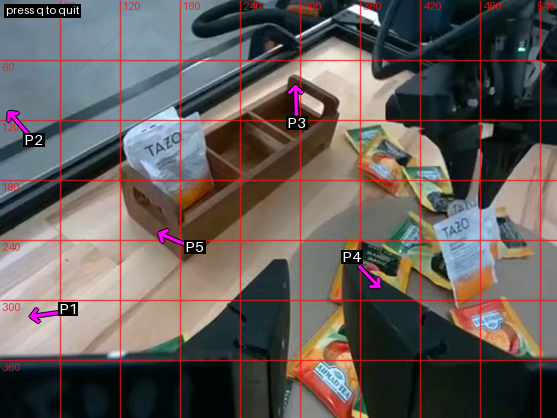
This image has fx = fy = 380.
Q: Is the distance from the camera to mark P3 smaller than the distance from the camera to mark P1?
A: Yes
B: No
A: B
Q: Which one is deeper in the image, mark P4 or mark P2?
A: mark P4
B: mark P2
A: B
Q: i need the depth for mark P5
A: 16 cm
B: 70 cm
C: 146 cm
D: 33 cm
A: D
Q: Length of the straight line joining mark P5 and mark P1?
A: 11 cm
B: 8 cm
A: A
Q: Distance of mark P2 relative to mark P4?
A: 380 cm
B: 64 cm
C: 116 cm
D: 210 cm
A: D
